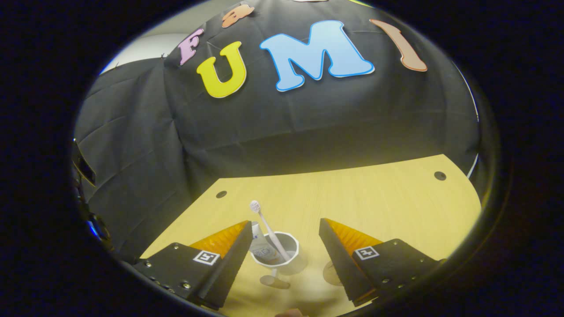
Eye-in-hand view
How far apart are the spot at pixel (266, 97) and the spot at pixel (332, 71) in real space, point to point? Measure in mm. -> 280 millimeters
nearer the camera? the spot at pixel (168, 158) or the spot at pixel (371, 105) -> The spot at pixel (371, 105)
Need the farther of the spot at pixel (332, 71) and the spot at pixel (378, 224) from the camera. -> The spot at pixel (332, 71)
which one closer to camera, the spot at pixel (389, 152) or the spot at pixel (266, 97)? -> The spot at pixel (389, 152)
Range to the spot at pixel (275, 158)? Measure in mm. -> 626 millimeters
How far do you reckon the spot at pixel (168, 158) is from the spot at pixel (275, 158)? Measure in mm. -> 722 millimeters
